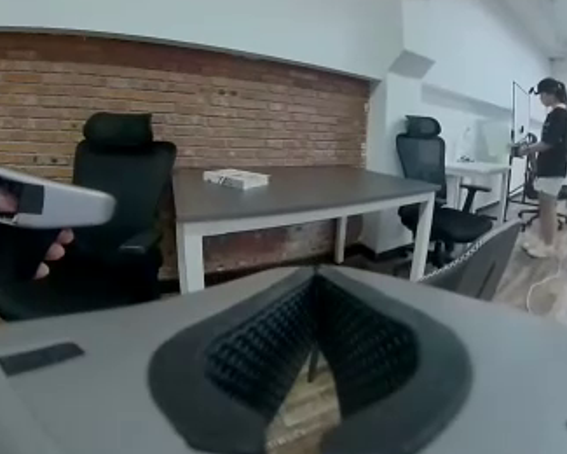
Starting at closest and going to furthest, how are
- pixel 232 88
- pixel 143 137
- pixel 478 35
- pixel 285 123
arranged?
pixel 143 137
pixel 232 88
pixel 285 123
pixel 478 35

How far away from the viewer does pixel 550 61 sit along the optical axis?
3.066m

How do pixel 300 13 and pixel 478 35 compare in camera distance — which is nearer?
pixel 300 13

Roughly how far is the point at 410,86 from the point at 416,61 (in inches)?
8.34

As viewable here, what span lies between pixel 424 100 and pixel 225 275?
2131 mm

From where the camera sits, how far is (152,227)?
1073 millimetres

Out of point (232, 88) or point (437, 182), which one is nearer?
point (232, 88)

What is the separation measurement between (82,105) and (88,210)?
1368 mm

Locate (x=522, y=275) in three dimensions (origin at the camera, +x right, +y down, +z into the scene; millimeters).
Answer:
(1753, 504, 1593)

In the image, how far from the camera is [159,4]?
0.914m

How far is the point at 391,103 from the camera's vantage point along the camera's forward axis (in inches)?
63.40

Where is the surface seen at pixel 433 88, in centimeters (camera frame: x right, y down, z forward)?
(134.9, -116.9, 186.0)

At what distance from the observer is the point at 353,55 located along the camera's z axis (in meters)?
1.416

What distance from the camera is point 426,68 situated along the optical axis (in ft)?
5.072

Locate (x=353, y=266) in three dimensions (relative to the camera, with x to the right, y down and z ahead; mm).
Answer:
(508, 305, 1969)

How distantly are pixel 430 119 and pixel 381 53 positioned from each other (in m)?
0.640

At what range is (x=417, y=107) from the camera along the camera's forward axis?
5.653 feet

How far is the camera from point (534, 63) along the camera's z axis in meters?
2.727

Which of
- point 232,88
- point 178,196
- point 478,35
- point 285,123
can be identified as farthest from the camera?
point 478,35

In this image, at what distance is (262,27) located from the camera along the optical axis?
114.4 cm

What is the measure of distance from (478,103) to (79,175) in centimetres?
360.7

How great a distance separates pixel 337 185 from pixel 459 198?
2.077 meters

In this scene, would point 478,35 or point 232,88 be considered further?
point 478,35
